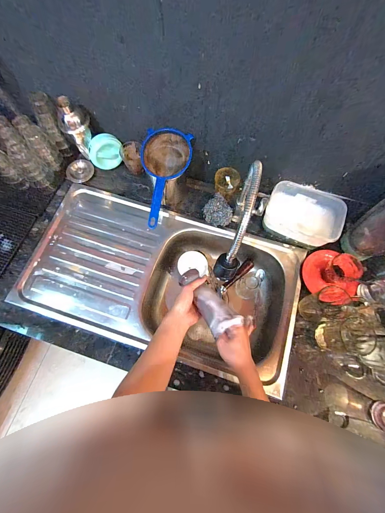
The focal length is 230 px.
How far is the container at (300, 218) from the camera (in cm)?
63.5
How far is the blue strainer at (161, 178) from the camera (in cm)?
60.9
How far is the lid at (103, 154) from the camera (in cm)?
69.1
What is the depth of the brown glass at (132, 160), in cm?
70.8
